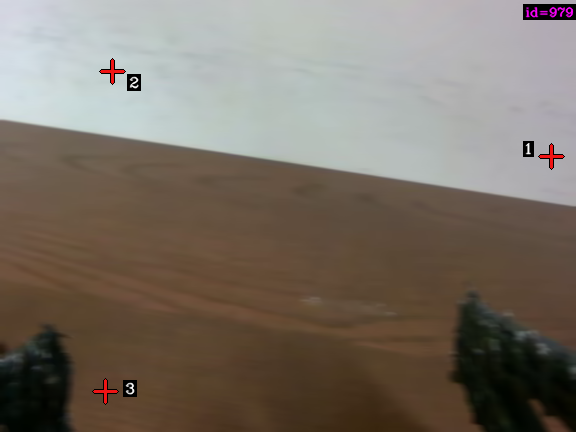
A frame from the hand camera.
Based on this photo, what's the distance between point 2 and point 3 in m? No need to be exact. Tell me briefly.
0.48 m or so.
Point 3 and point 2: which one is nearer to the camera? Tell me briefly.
Point 3, I think.
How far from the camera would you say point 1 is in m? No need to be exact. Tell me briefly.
0.60 m or so.
